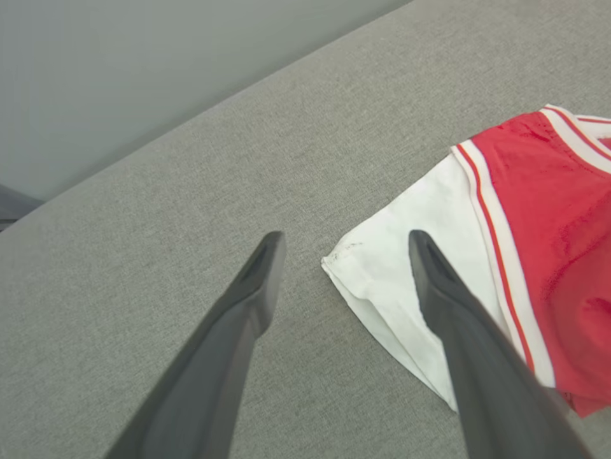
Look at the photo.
what depth is the spot at pixel [347, 252] at
In cm, please. Digits only.
20.8
Let me know the depth of the spot at pixel [22, 55]. In cm, please. Digits only.
35.3
What's the distance from my viewpoint to the spot at pixel [35, 199]? In cm, please. Digits only.
54.1
